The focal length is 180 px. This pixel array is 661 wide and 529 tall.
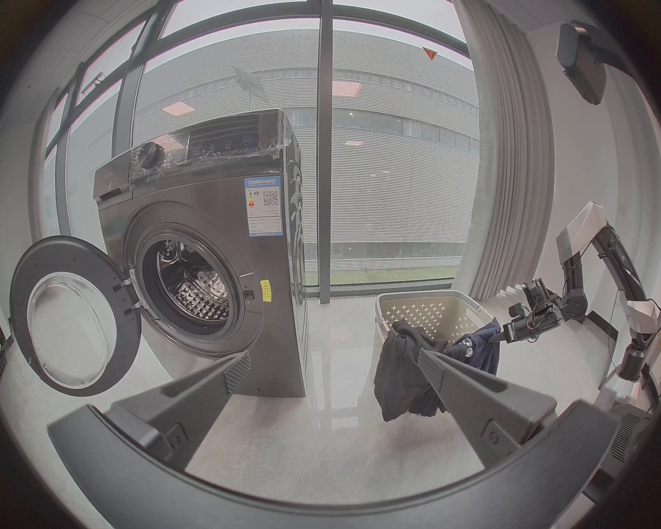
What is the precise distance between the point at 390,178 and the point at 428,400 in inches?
44.77

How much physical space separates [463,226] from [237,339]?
158.9cm

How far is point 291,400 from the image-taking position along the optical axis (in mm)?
551

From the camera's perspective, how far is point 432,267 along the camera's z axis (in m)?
1.324

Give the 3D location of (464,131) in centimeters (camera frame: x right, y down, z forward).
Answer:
(94.7, -93.9, 88.6)

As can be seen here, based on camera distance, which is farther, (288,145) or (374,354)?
(374,354)

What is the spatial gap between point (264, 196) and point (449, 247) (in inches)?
56.57

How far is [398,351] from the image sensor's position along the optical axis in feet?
1.225

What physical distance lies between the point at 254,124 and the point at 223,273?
302mm

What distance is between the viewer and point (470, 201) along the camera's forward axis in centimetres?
111.0

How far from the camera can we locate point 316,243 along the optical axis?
3.559 ft

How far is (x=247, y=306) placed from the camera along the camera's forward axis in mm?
391

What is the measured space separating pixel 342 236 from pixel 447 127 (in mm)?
1070

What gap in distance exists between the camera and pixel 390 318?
638 millimetres

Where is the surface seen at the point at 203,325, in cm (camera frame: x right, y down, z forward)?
(-40.1, 19.6, 47.1)

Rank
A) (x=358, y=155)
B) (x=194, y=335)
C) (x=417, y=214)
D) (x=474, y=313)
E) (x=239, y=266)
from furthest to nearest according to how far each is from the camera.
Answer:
(x=417, y=214), (x=358, y=155), (x=474, y=313), (x=194, y=335), (x=239, y=266)

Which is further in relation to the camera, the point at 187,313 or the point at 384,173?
the point at 384,173

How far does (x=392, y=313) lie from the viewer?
63.0 centimetres

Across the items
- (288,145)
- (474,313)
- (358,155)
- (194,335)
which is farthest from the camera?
(358,155)

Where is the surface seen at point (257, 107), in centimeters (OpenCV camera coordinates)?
(-41.7, -89.4, 77.0)

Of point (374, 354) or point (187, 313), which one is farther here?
point (374, 354)

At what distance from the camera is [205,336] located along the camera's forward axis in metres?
0.425

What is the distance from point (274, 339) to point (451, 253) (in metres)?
1.450
